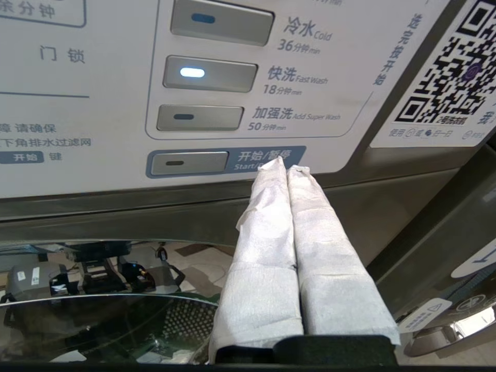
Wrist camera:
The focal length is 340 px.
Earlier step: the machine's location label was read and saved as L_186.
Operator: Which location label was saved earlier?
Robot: The saved location label was L_186.
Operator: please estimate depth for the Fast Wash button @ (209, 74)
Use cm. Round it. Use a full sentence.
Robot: The Fast Wash button @ (209, 74) has a depth from the camera of 10 centimeters.
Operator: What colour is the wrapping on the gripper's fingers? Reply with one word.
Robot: White
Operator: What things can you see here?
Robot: I can see a washing machine control panel with buttons, a QR code, a glossy round door and two white-wrapped gripper fingers.
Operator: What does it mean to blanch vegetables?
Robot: Boiling them briefly, then cooling them quickly
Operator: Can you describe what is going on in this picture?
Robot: Two gripper fingers wrapped in white material reach toward the control panel of a washing machine. The panel has a column of grey buttons with Chinese and English labels, and one of them is lit. Below the panel is a shiny, dark, curved door that reflects the surroundings, and a QR code sits at the upper right.
